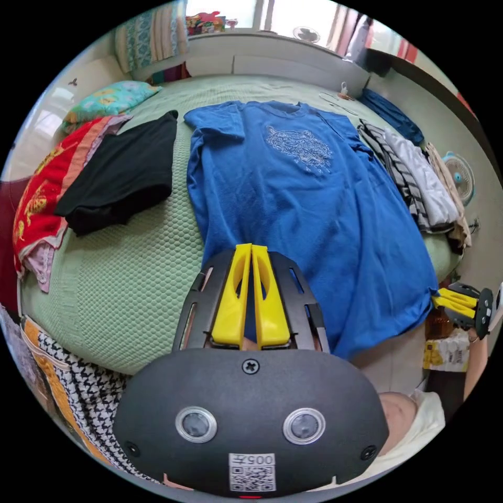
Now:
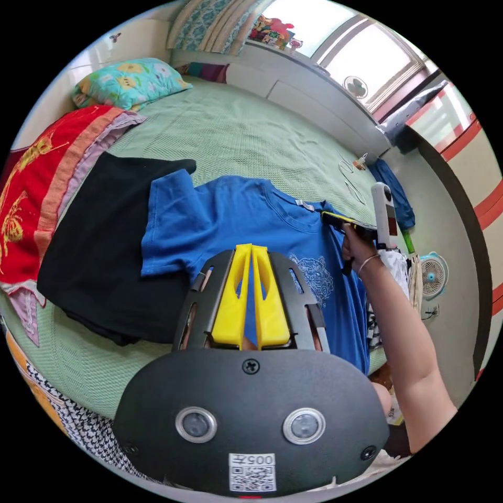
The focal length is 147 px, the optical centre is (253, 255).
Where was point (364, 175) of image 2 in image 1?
[353, 103]
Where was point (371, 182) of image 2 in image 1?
[362, 107]
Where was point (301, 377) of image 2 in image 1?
on the gripper
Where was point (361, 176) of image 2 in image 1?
[349, 103]
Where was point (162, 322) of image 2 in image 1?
[146, 177]
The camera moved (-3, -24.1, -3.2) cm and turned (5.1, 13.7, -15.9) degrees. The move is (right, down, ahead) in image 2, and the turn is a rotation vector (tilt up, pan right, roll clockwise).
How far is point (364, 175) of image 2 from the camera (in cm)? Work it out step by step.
Match in image 1: (353, 103)
Lens distortion: too large to triangulate
Estimated depth ~ 99.7 cm
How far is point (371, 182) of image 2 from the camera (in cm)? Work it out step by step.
Match in image 1: (362, 107)
Lens distortion: too large to triangulate
Estimated depth ~ 103.3 cm
